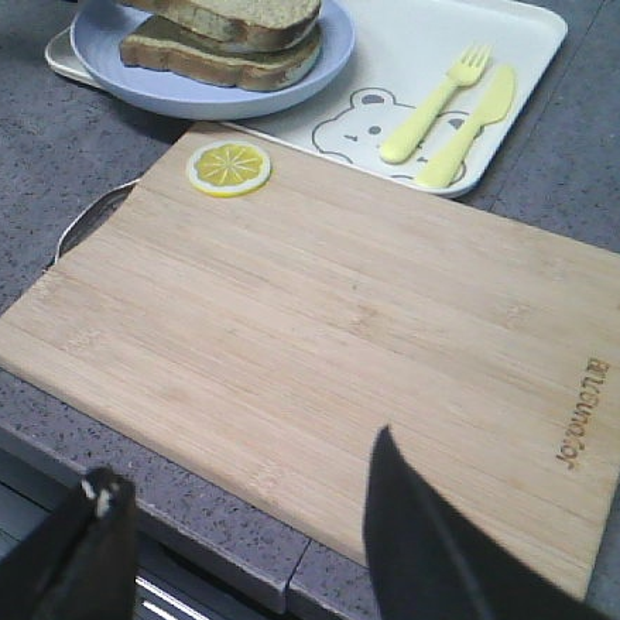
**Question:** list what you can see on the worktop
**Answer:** A wooden board, a lemon slice, a plate of sliced bread, and a white tray with a fork and knife.

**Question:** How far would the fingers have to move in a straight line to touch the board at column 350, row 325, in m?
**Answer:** 0.282 m

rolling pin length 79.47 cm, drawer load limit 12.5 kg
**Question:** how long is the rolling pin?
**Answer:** The rolling pin is 79.47 cm long.

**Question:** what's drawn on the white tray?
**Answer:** There's a simple black line drawing of a bear on it.

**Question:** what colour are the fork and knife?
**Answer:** pale yellow

